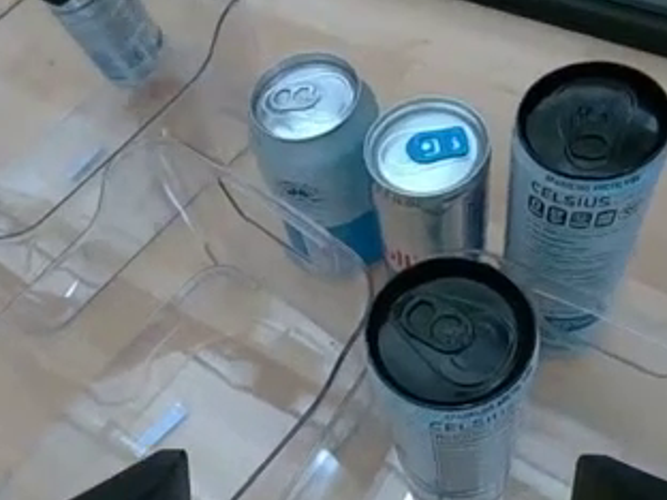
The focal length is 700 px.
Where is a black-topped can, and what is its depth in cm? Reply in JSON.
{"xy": [452, 336], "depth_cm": 22.6}
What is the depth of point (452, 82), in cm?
46.7
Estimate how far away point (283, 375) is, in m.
0.41
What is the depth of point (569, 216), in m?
0.26
